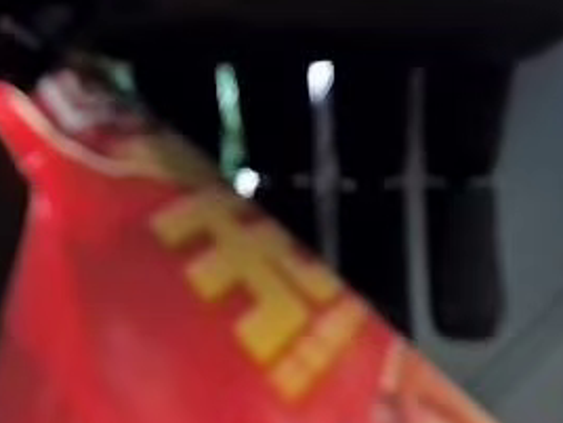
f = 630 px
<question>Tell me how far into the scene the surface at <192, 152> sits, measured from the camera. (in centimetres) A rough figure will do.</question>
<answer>10 centimetres</answer>
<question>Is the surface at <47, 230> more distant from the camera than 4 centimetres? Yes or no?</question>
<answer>yes</answer>
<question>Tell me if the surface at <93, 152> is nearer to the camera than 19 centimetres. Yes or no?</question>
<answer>yes</answer>
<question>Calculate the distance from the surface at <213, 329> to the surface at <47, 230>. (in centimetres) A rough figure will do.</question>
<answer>2 centimetres</answer>
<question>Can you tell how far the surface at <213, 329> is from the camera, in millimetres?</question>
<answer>76 millimetres</answer>
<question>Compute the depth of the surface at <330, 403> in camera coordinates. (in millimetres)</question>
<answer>75 millimetres</answer>
